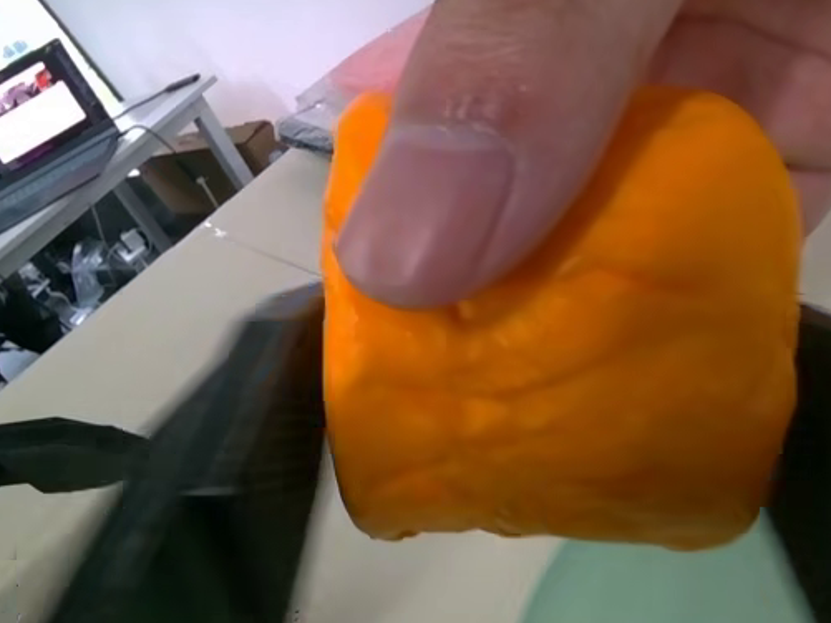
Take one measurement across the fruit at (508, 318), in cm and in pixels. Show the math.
Physical size: about 5.2 cm
Opposite edges: (325, 318), (798, 318)
Size in pixels = 798 - 325 = 473 px
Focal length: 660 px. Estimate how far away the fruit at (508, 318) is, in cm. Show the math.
Distance from the camera = focal length * physical size / size in pixels = 660 * 5.2 / 473 = 7.3 cm
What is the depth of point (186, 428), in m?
0.06
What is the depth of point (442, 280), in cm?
6.3
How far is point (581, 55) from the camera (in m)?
0.06
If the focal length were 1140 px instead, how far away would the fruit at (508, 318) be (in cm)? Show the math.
Distance from the camera = focal length * physical size / size in pixels = 1140 * 5.2 / 473 = 12.5 cm
